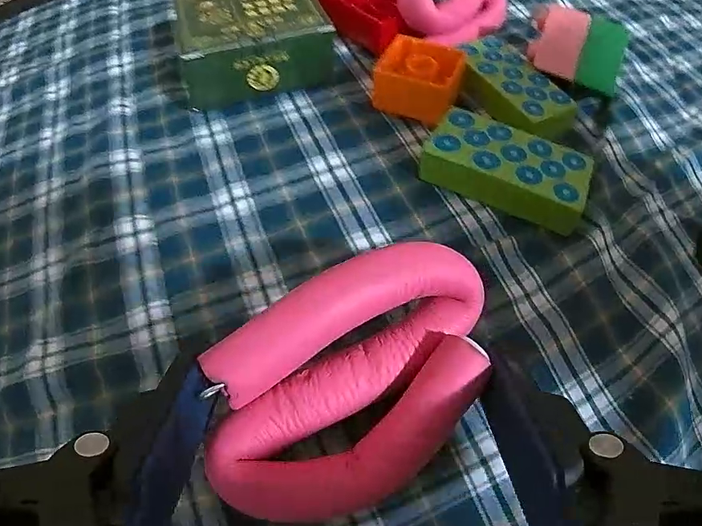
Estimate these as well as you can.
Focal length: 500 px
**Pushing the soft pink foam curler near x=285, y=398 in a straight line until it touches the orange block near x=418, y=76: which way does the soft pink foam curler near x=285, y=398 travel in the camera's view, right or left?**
right

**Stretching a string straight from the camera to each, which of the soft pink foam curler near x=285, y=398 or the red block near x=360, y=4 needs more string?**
the red block

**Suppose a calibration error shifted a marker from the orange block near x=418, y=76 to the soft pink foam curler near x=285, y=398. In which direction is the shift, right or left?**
left

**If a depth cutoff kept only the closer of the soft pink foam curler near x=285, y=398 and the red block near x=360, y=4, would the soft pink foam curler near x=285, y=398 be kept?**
yes

